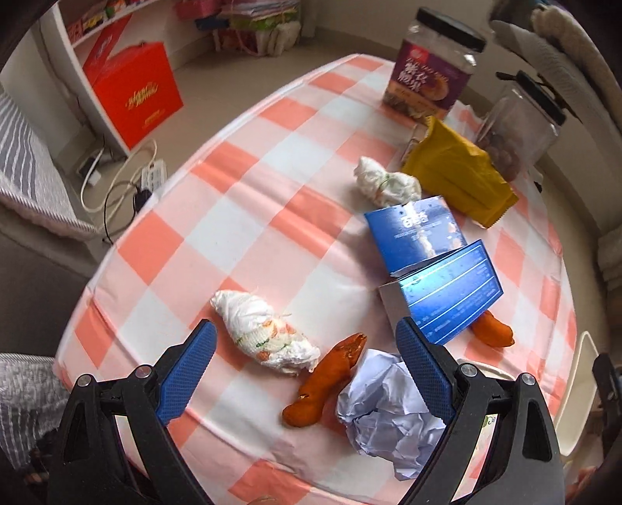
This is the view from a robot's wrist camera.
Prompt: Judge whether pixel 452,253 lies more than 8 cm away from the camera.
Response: yes

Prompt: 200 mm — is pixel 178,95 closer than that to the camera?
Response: no

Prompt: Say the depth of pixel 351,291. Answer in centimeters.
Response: about 19.3 cm

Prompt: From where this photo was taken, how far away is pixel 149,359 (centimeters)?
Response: about 16.2 cm

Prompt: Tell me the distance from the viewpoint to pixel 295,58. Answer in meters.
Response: about 0.783 m

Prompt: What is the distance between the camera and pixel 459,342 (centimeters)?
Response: about 18.1 cm

